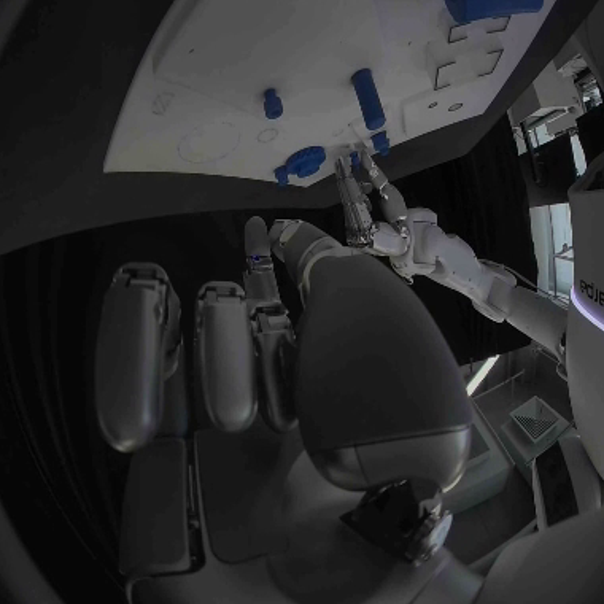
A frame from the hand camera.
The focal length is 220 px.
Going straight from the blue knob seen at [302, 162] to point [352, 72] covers 15.6 cm.
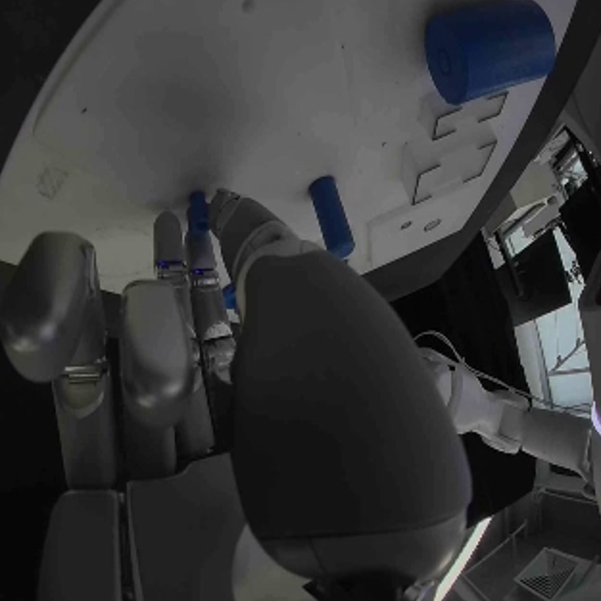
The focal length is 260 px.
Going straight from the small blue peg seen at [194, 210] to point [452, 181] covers 18.8 cm.
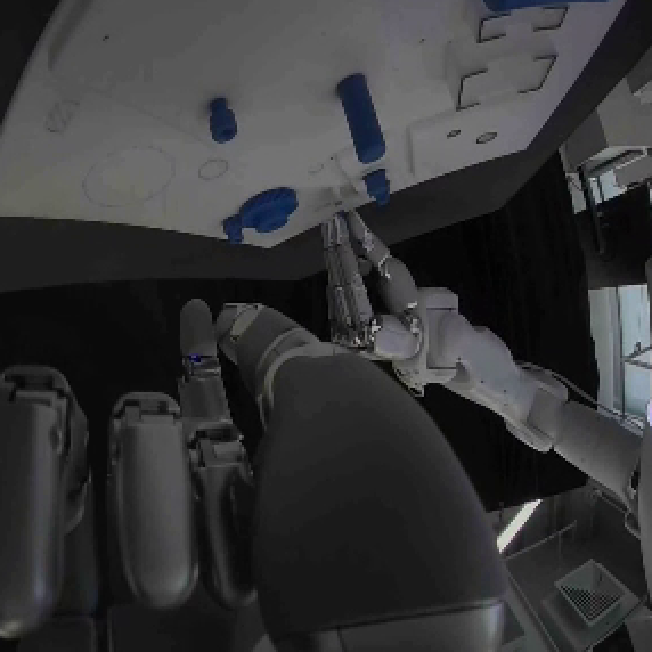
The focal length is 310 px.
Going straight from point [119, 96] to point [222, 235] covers 24.4 cm.
